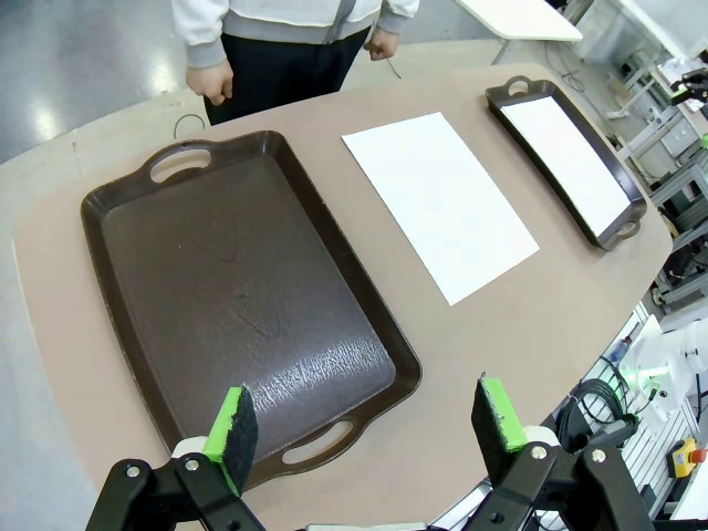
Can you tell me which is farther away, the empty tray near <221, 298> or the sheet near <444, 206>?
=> sheet
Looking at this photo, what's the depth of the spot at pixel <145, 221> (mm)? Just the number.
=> 448
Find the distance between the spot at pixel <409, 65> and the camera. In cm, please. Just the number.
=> 197.6
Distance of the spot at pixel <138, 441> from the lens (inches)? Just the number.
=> 14.2
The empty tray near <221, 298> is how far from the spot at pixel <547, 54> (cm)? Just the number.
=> 318.7
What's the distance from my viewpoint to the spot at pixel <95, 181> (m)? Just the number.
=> 0.450
